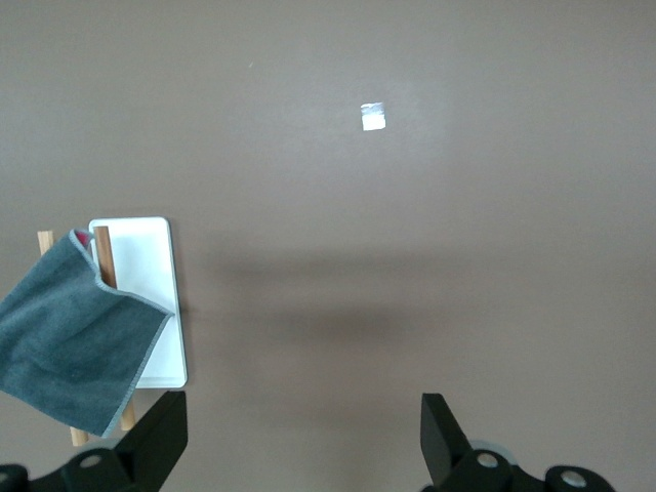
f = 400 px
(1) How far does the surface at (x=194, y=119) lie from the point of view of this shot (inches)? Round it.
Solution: 20in
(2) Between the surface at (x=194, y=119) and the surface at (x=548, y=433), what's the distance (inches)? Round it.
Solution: 25in
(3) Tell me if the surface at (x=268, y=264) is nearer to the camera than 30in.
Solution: yes
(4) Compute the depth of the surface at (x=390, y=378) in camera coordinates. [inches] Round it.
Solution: 22in
